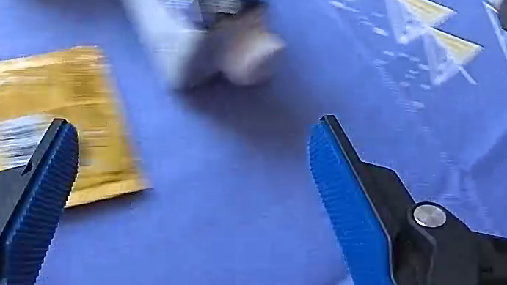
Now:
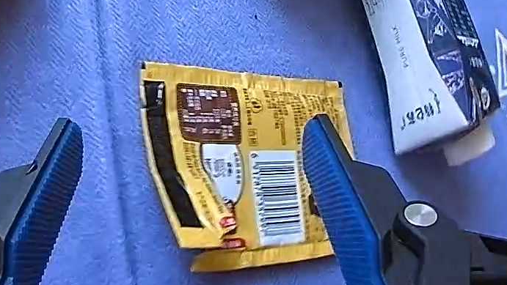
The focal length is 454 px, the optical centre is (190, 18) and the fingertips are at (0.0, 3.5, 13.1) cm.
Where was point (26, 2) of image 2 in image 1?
out of view
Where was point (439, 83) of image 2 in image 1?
[161, 7]
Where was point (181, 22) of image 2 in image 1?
out of view
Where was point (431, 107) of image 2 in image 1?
[170, 32]
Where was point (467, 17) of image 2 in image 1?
out of view
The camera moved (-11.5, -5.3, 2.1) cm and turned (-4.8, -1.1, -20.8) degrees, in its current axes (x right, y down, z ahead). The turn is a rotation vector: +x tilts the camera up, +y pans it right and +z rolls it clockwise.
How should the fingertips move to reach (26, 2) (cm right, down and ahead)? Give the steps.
In image 1: out of view, so can't triangulate
Estimated depth ≈ 16.8 cm
Right of the camera ≈ -6.4 cm
Down from the camera ≈ -0.6 cm
From the fingertips = (right, down, depth) - fingertips = (-6.4, -0.6, 16.8) - (0.0, 3.5, 13.1) = (-6.4, -4.1, 3.7) cm
Between the fingers? no
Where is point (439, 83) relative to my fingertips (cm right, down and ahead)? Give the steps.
In image 1: (161, 7)
Lens distortion: too large to triangulate
Estimated depth ≈ 18.2 cm
Right of the camera ≈ 11.3 cm
Down from the camera ≈ 3.0 cm
From the fingertips = (right, down, depth) - fingertips = (11.3, 3.0, 18.2) - (0.0, 3.5, 13.1) = (11.3, -0.5, 5.1) cm
Between the fingers? no
